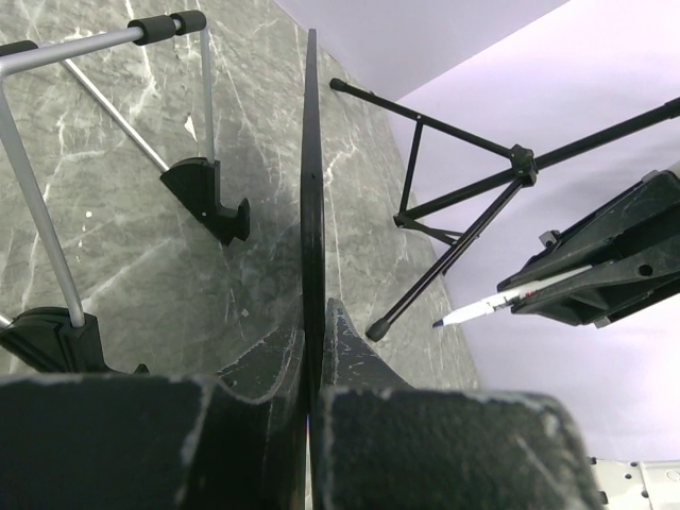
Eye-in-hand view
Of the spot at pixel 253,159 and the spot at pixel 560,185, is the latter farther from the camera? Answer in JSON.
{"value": true}
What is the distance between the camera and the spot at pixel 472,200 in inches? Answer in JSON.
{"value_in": 33.8}
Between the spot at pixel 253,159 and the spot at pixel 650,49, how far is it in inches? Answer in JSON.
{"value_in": 29.6}
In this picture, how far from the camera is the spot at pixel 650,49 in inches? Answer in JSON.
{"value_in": 28.3}
